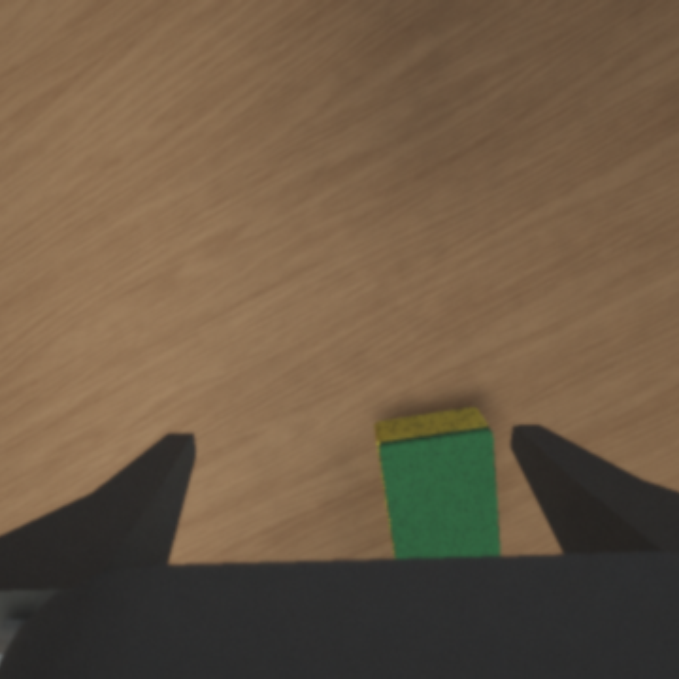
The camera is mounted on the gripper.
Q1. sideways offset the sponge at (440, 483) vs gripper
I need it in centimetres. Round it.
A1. It's 7 cm right.

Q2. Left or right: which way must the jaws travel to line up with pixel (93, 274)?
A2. Left, that's it.

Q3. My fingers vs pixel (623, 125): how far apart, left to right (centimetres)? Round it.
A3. Should be 16 cm right.

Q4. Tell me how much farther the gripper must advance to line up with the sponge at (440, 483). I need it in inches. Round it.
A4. 6 in or so.

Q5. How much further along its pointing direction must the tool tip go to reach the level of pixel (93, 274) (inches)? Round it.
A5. Still 7 in.

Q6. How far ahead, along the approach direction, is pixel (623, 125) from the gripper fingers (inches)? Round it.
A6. Something like 7 in.

